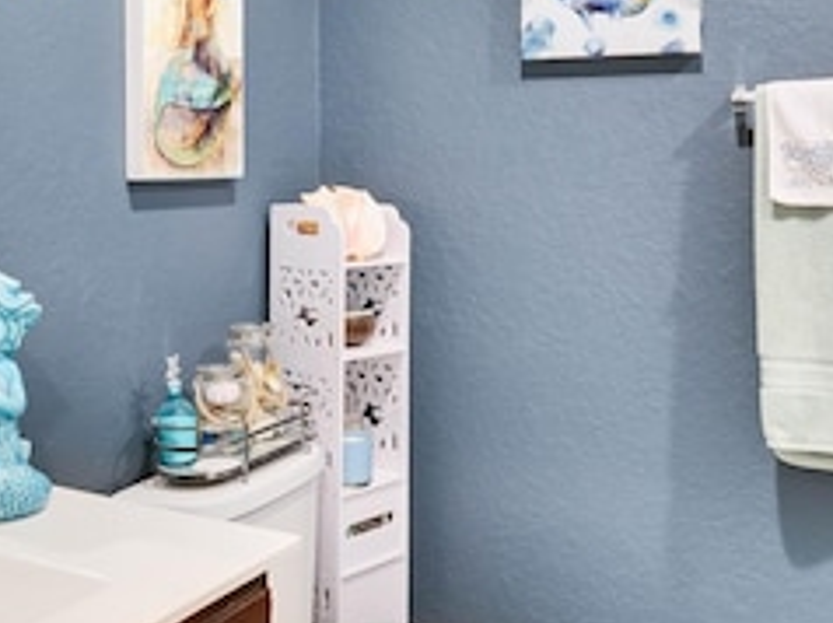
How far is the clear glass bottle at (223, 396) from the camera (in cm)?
176.6
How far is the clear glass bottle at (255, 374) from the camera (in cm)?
186.4
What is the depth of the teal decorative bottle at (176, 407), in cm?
166.8
